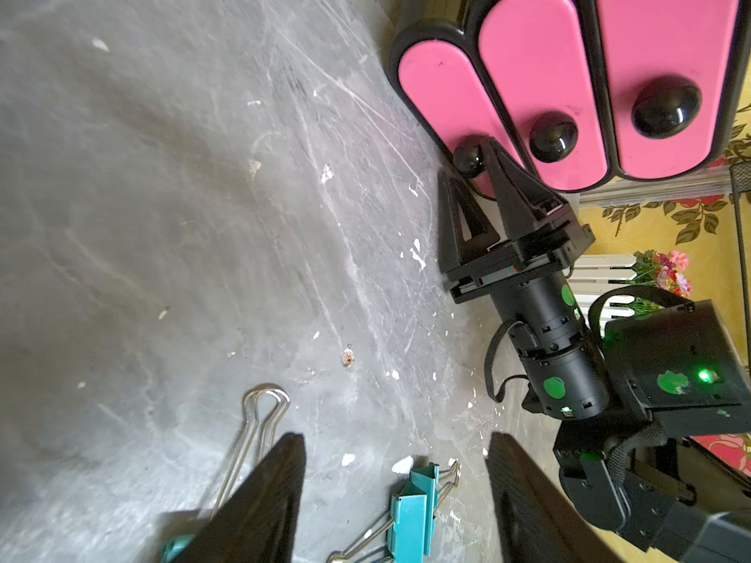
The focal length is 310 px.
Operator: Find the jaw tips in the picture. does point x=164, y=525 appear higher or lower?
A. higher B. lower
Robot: B
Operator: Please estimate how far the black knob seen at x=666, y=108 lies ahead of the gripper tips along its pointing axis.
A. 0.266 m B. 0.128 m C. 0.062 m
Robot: B
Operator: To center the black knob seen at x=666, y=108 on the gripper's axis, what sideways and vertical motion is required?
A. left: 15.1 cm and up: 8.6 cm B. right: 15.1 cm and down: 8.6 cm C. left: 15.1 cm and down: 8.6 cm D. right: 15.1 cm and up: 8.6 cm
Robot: D
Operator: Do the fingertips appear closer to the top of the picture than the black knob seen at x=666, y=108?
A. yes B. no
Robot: B
